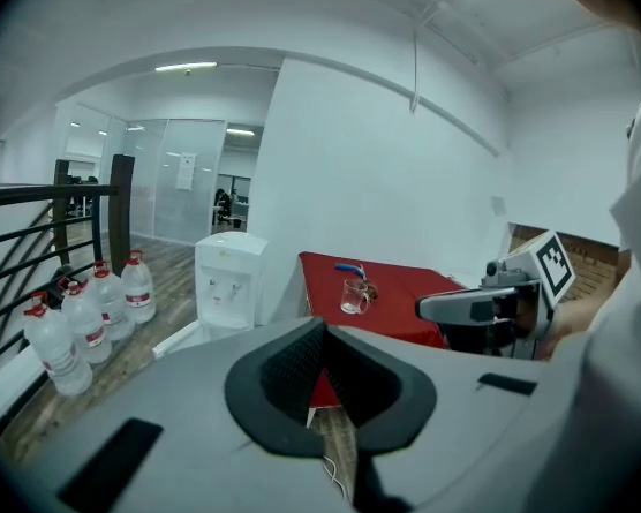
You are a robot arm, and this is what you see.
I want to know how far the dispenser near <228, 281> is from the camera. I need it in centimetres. 75.5 cm.
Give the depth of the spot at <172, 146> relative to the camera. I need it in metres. 2.340 m.
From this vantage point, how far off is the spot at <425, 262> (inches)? 55.1 in.
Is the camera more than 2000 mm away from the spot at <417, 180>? No.
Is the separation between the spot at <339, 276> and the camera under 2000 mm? Yes.
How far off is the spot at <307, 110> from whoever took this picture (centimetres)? 95.1 cm.
